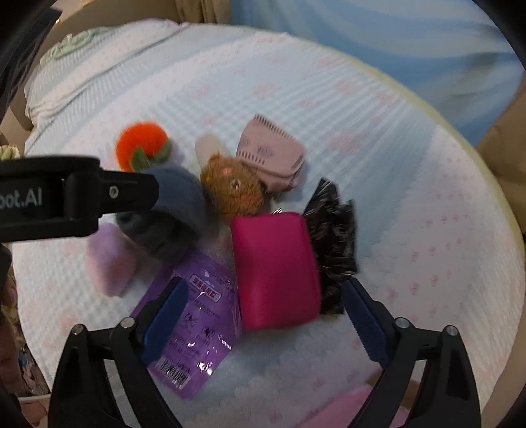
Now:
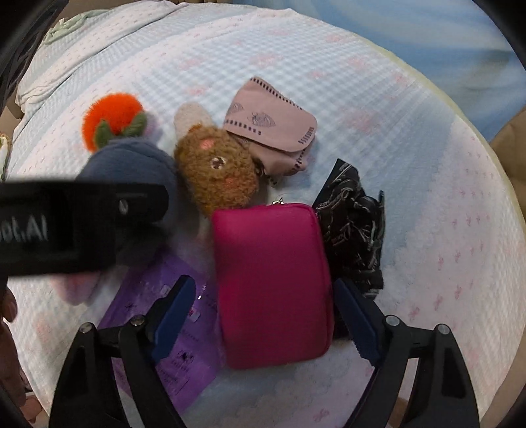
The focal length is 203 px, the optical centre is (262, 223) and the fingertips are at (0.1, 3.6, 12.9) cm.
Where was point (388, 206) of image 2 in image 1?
[365, 211]
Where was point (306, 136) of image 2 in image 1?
[297, 162]
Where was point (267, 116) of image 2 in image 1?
[268, 148]
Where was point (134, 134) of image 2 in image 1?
[164, 158]
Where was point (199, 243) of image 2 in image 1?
[219, 243]
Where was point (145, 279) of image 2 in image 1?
[176, 272]
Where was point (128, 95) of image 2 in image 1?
[155, 125]
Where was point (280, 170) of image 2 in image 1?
[278, 188]
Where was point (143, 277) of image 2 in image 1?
[175, 271]
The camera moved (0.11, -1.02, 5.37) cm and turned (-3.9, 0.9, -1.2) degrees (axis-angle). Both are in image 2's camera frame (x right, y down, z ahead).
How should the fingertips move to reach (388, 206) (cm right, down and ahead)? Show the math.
Same point in image 1: (365, 211)
Lens distortion: too large to triangulate
Depth by eye ≈ 15.8 cm
Right of the camera ≈ 11.3 cm
Down from the camera ≈ -1.6 cm
From the fingertips = (right, down, depth) - fingertips = (11.3, -1.6, 15.8) - (0.1, 3.6, 12.9) = (11.2, -5.2, 2.9) cm
Between the fingers? no
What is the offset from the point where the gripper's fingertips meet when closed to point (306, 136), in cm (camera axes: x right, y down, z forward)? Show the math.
Same point in image 1: (297, 162)
Lens distortion: too large to triangulate
Depth by eye ≈ 13.7 cm
Right of the camera ≈ 3.2 cm
Down from the camera ≈ -6.4 cm
From the fingertips = (right, down, depth) - fingertips = (3.2, -6.4, 13.7) - (0.1, 3.6, 12.9) = (3.1, -10.0, 0.8) cm
Between the fingers? no
